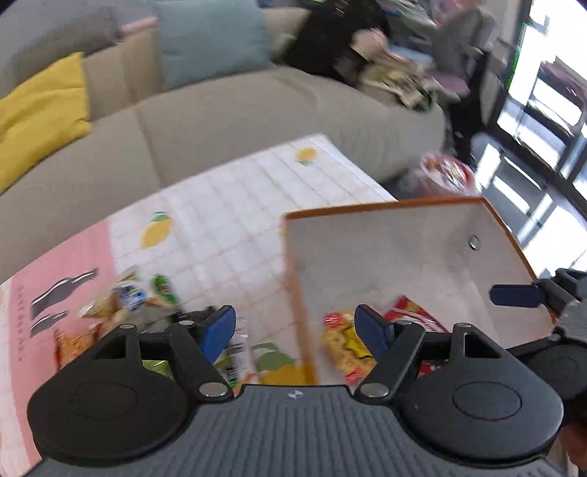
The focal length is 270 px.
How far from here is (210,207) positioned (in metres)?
0.446

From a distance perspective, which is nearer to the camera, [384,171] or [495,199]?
[384,171]

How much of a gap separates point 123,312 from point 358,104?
0.801 metres

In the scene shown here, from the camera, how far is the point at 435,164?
0.847m

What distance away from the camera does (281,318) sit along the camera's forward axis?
0.329 m

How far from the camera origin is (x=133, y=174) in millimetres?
521

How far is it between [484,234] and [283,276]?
300 millimetres

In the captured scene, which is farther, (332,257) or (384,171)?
(384,171)

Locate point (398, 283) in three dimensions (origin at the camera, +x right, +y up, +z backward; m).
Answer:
(0.144, -0.053, -0.360)

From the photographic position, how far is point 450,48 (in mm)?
778

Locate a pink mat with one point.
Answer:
(55, 264)

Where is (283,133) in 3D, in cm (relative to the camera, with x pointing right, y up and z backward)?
(-2.8, 26.3, -60.6)

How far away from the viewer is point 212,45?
0.777 meters

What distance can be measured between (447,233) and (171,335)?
1.294 feet

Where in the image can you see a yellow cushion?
(40, 110)

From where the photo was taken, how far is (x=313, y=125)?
2.109ft

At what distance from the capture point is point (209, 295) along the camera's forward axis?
34.4 cm

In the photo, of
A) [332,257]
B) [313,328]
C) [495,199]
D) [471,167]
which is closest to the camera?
[313,328]

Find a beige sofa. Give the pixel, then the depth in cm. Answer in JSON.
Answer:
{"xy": [220, 110], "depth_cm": 66.2}

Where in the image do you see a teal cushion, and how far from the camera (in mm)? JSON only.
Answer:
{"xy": [213, 40], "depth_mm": 769}

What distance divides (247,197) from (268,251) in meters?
0.123
